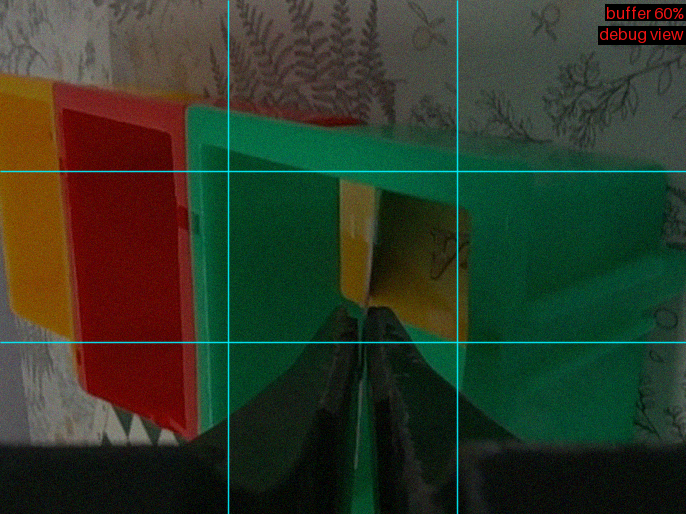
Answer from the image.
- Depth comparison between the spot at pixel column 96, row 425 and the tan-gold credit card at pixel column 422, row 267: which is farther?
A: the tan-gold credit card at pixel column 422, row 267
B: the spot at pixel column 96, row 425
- B
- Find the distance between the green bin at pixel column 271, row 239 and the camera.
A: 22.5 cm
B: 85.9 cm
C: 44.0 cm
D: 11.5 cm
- A
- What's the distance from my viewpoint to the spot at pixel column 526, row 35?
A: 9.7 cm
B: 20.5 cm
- B
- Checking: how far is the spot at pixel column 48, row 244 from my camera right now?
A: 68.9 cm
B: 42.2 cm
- B
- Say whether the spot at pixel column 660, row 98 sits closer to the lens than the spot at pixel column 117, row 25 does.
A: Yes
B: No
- A
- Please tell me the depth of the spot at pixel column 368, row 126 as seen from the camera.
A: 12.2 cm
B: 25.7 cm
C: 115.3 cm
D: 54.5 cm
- B
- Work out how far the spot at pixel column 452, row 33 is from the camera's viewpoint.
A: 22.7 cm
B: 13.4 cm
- A
